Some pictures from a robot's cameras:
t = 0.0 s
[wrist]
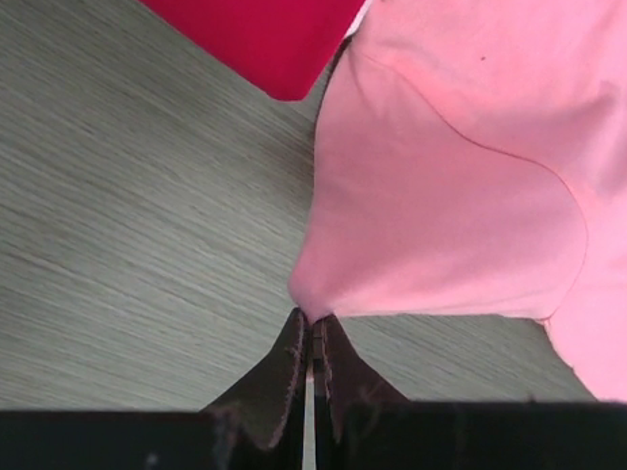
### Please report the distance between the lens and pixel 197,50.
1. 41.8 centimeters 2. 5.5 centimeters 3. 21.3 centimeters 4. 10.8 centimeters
3.

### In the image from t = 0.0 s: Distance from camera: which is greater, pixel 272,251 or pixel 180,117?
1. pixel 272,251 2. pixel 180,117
1.

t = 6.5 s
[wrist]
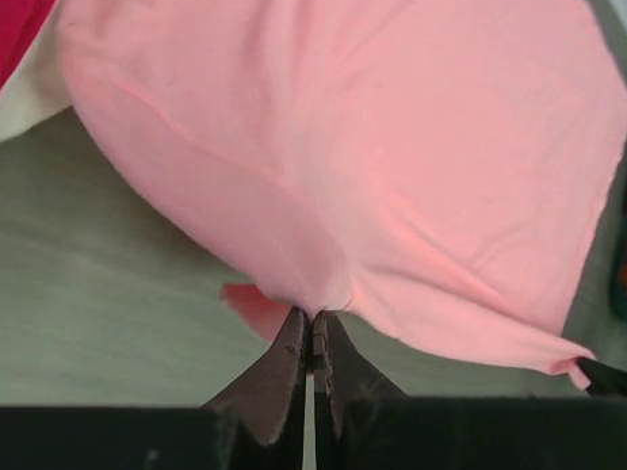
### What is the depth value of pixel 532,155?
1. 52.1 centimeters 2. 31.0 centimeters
1.

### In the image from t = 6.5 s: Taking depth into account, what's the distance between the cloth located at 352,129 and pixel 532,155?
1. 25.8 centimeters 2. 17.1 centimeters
1.

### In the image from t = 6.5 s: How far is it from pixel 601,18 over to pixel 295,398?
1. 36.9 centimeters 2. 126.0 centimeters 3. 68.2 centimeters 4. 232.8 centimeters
3.

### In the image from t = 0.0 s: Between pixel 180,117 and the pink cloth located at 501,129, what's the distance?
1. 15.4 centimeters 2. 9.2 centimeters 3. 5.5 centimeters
1.

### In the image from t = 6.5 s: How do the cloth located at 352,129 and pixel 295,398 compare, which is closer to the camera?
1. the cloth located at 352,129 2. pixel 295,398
2.

